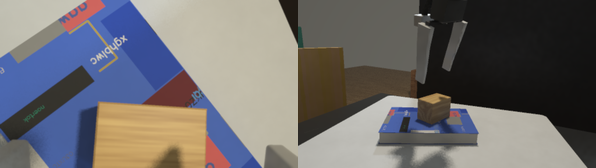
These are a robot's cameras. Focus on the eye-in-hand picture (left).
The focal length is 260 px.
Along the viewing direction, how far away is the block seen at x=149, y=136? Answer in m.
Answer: 0.169 m
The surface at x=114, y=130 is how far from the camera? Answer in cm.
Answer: 16.6 cm
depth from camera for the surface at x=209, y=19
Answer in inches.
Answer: 10.9 in
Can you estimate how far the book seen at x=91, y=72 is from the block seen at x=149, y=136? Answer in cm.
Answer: 8.3 cm
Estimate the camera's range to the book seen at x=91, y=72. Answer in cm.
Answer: 22.1 cm
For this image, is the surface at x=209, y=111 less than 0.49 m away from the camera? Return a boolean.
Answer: True
